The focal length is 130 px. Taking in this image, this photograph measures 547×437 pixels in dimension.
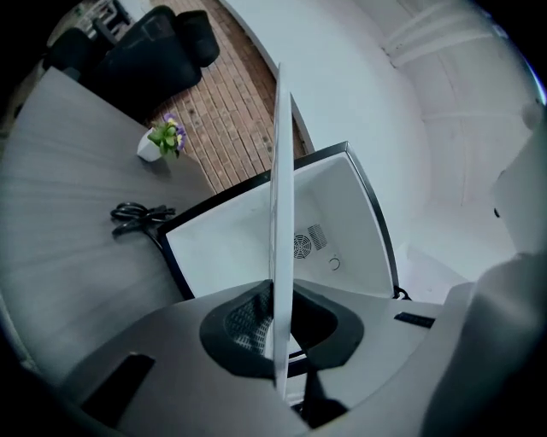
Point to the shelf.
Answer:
(280, 196)

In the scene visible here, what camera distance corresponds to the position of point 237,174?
2.513ft

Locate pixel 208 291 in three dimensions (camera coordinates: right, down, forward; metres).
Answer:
(-0.156, 0.175, 0.260)

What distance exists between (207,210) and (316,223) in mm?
348

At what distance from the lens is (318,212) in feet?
1.443

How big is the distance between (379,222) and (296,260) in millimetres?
285

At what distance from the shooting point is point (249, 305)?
0.074 m

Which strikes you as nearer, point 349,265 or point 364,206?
point 364,206

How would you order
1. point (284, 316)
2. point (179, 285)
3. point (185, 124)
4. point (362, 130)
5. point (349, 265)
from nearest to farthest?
point (284, 316) → point (179, 285) → point (349, 265) → point (185, 124) → point (362, 130)

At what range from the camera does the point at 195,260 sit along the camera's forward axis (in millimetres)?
271

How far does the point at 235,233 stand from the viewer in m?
0.424

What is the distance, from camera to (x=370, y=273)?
11.21 inches

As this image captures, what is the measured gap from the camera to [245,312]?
0.071 metres

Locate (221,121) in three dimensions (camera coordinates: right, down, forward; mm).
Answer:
(-324, -597, 657)

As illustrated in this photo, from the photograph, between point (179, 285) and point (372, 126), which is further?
point (372, 126)

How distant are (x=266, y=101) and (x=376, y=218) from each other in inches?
35.82

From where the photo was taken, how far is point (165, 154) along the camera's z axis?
26.1 cm

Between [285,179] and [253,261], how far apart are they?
0.389 meters

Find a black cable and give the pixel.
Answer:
(137, 215)
